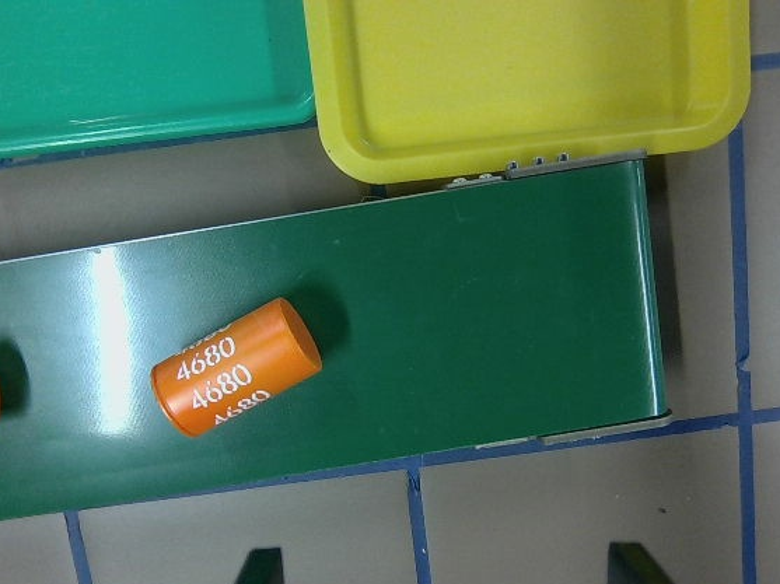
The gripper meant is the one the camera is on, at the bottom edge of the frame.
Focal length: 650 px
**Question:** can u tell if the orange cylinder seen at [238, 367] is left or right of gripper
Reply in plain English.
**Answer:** Pretty sure it's left.

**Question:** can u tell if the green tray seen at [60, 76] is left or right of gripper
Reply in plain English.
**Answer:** Pretty sure it's left.

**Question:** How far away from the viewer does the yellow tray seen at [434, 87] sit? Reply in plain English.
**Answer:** The yellow tray seen at [434, 87] sits about 42.1 cm away.

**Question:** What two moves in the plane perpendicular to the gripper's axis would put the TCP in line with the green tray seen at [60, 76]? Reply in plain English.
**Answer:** To center the green tray seen at [60, 76] on the tool axis, the gripper moves 22.6 cm left and 19.4 cm up.

